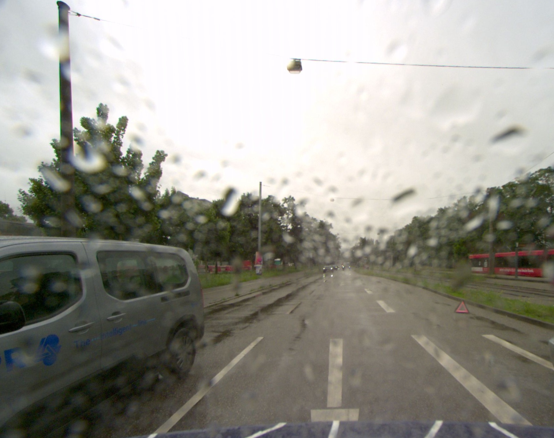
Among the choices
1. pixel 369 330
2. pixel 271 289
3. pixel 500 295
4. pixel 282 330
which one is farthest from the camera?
pixel 271 289

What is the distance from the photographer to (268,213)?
5024cm

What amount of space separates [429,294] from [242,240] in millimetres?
33096

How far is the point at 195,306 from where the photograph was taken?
4818 millimetres

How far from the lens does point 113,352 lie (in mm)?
3113

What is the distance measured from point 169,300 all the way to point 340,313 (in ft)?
21.1

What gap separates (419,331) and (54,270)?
21.5 feet

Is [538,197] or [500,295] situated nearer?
[500,295]

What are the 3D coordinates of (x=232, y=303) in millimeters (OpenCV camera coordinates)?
(-1811, 3632, 13249)

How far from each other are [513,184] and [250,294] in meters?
58.5

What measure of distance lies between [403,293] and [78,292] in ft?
47.6

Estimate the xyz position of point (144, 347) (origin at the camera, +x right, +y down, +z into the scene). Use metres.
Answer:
(-1.43, 1.44, 3.54)

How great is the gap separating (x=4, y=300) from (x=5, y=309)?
13cm

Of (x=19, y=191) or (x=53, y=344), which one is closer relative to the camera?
(x=53, y=344)

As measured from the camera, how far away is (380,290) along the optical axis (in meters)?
16.5

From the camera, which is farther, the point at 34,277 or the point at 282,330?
the point at 282,330

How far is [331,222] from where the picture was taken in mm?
66211

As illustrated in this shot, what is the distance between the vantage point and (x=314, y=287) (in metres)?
20.3

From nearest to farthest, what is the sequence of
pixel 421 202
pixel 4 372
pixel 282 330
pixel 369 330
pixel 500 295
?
pixel 4 372, pixel 369 330, pixel 282 330, pixel 500 295, pixel 421 202

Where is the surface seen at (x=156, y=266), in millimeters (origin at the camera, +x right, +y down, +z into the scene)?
(-1456, 622, 4148)

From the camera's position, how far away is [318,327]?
7500 mm

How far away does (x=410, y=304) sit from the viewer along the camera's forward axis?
34.8 ft

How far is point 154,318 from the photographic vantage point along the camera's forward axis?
374 centimetres
